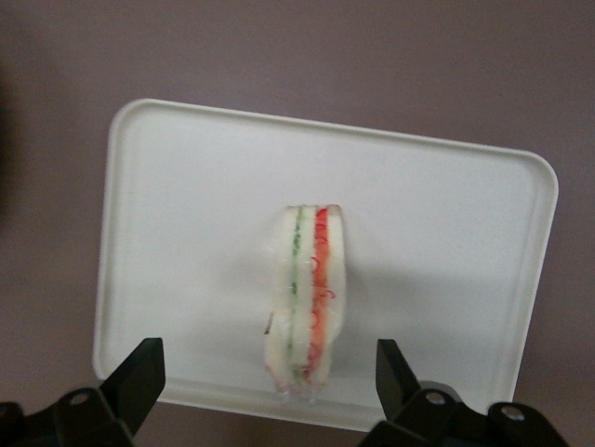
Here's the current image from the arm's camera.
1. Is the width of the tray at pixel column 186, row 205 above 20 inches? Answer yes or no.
no
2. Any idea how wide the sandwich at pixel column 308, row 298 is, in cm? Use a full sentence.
Width-wise, the sandwich at pixel column 308, row 298 comes in at 5.7 centimetres.
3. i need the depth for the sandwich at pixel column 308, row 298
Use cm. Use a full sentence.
From the lens, the sandwich at pixel column 308, row 298 is about 26.6 centimetres away.
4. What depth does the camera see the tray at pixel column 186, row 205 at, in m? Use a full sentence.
The tray at pixel column 186, row 205 lies at roughly 0.312 metres from the camera.
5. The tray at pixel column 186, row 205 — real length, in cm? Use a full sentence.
Taking its longest dimension, the tray at pixel column 186, row 205 measures about 38.3 centimetres.
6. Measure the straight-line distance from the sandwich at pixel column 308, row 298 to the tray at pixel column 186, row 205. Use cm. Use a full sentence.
In the real scene, the sandwich at pixel column 308, row 298 and the tray at pixel column 186, row 205 are separated by 13.4 centimetres, point to point.
